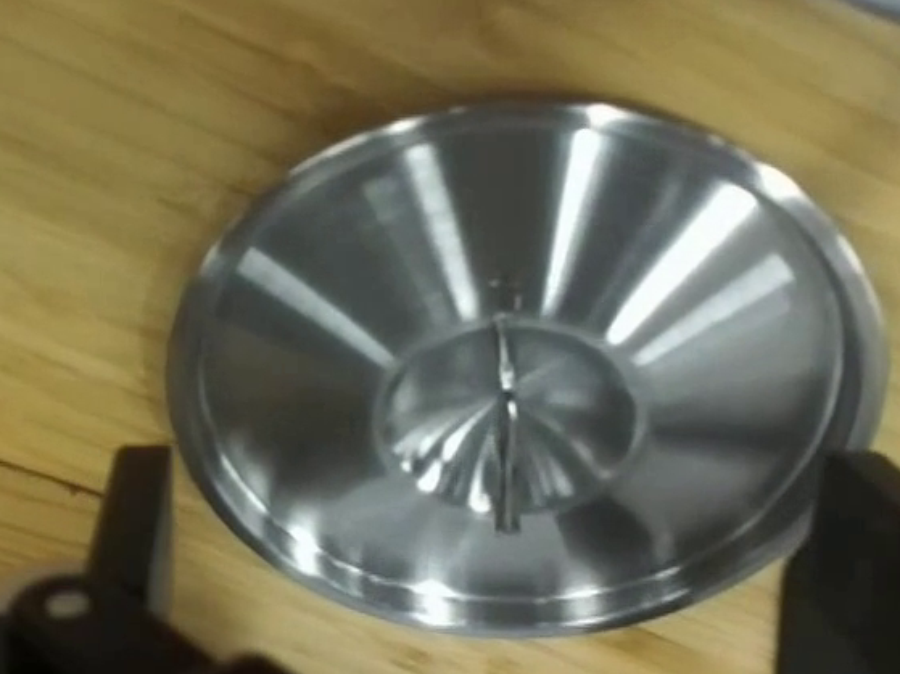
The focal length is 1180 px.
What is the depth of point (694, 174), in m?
0.179
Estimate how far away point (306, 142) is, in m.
0.189
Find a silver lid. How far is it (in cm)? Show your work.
Pixel: (685, 406)
Endpoints: (166, 369), (883, 369)
Span in the image = 883 - 166 = 717 px
Real span ≈ 12.2 cm
Distance from the camera = focal length · real span / span in the image = 1180 · 12.2 / 717 = 20.1 cm
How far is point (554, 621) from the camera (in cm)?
23.9
